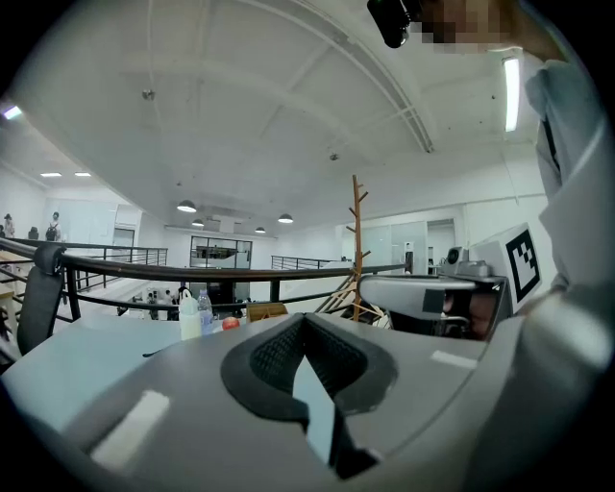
| distance to the point at (x=288, y=241) minus distance to the point at (x=220, y=173) (meters) | 3.1 |
| closer: the point at (x=324, y=209) or the point at (x=282, y=129) | point at (x=282, y=129) |
| the point at (x=268, y=149) camera distance (meters) | 3.2 |
| closer to camera (the point at (x=212, y=159) vs the point at (x=232, y=116)) | point at (x=232, y=116) |
